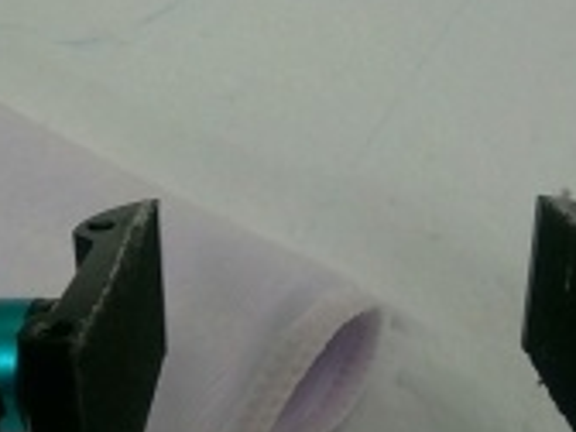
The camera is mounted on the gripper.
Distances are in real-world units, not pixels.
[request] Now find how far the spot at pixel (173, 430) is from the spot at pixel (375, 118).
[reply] 0.086 m
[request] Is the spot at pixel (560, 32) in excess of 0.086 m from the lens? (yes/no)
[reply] yes
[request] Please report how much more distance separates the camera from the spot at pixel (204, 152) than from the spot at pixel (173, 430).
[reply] 0.052 m
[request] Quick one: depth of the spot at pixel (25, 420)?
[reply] 0.074 m
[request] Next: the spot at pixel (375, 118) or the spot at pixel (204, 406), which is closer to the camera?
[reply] the spot at pixel (204, 406)
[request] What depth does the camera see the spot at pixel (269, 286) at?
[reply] 0.146 m
